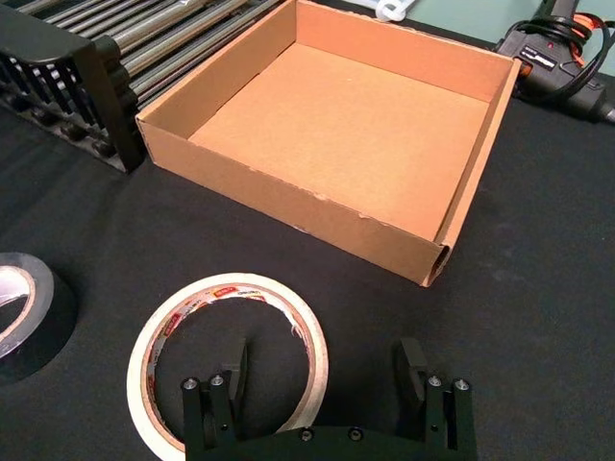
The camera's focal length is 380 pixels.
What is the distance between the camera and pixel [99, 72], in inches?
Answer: approx. 8.0 inches
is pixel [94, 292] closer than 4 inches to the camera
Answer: nope
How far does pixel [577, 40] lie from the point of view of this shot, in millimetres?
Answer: approx. 284 millimetres
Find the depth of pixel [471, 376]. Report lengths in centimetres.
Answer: approx. 18.1 centimetres
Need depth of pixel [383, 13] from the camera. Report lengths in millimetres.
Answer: approx. 392 millimetres
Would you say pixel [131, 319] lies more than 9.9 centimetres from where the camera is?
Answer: yep
